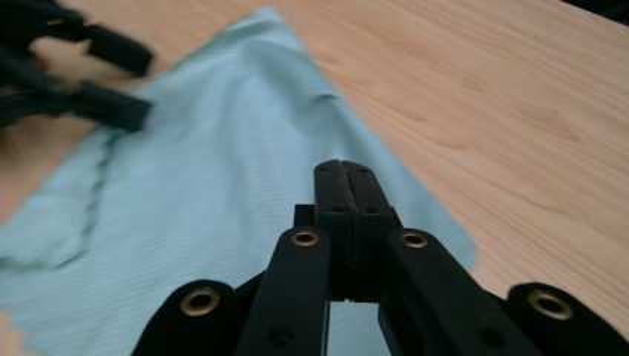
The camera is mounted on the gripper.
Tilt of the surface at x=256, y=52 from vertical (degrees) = 62
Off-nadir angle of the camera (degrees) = 35
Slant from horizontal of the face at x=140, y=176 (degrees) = 0
